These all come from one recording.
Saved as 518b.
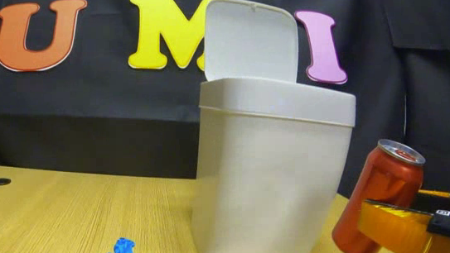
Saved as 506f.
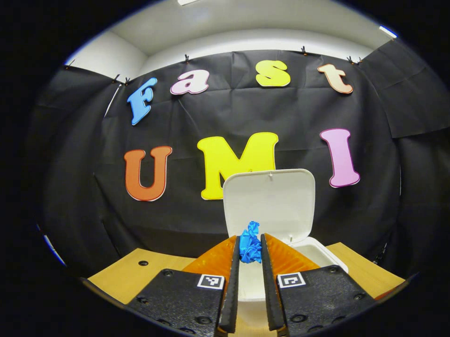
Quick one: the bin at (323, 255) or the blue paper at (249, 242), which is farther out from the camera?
the bin
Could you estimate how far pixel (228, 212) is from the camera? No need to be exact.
approx. 0.29 m
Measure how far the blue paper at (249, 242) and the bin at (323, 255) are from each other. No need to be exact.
approx. 0.21 m
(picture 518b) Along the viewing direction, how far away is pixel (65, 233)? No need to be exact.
approx. 0.32 m
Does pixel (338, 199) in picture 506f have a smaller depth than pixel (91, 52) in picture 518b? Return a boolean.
true
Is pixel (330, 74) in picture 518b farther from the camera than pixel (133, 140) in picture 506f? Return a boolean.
true
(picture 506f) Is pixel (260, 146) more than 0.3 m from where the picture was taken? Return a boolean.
true
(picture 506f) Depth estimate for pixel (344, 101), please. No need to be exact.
approx. 0.53 m
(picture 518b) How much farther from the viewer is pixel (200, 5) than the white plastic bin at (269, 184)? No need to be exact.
approx. 0.48 m
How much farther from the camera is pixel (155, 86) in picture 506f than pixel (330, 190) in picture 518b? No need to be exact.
0.41 m
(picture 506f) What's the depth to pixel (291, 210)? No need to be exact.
approx. 0.27 m
